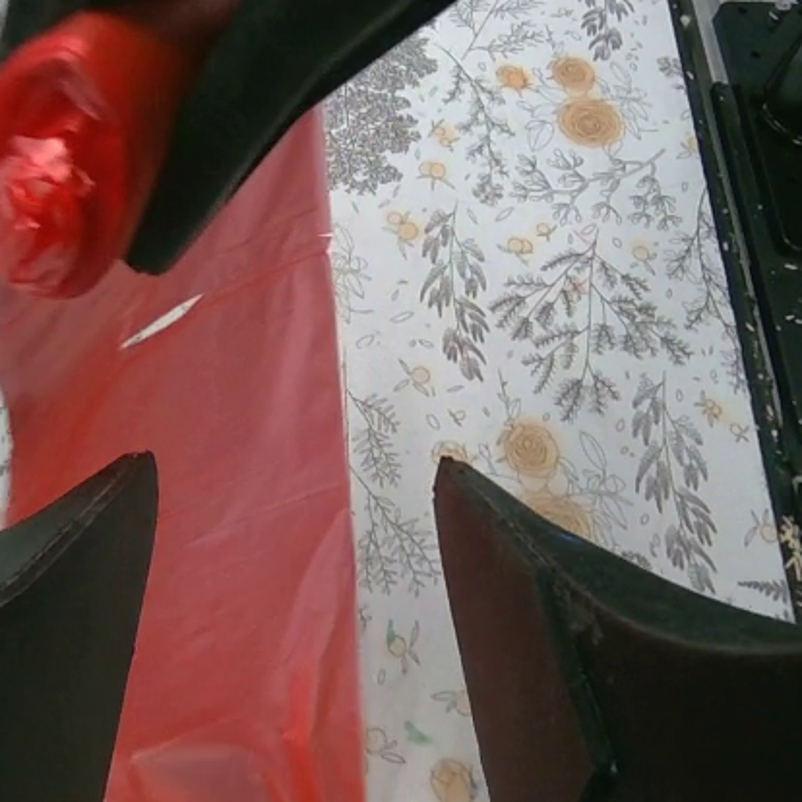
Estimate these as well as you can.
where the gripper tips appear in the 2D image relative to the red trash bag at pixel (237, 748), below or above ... Above.
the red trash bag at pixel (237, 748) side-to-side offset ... 2.5 centimetres left.
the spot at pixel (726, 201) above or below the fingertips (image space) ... Above.
